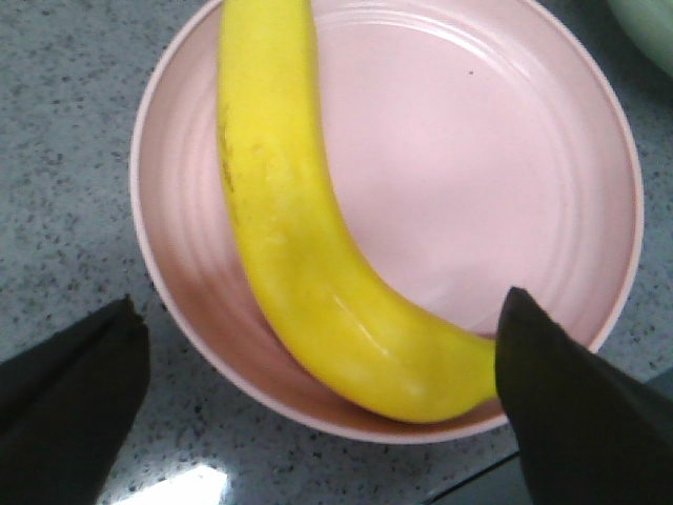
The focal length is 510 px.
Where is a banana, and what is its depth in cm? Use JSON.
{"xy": [283, 210], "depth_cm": 17.0}
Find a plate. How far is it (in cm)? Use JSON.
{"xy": [473, 179], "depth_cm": 22.4}
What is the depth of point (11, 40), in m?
0.22
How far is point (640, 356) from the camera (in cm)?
21.5
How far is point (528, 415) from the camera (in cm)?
9.1
